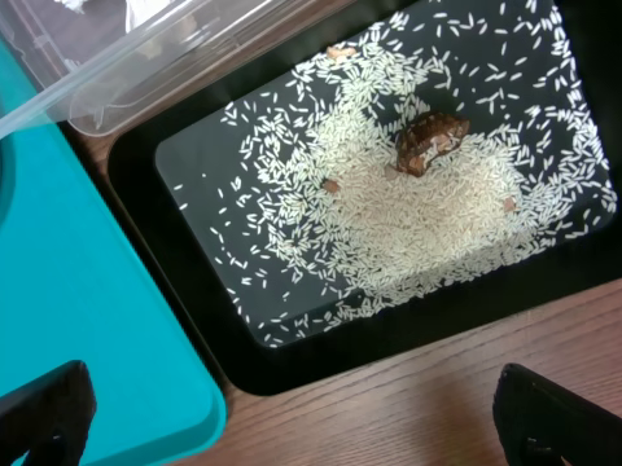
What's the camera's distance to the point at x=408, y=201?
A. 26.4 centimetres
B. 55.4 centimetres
A
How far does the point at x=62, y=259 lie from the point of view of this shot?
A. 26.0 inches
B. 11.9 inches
B
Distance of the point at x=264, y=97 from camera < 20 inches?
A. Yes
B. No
A
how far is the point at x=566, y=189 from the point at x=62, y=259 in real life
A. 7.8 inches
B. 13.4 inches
B
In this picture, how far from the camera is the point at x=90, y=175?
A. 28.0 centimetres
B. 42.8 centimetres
A
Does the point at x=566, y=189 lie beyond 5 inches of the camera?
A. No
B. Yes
B
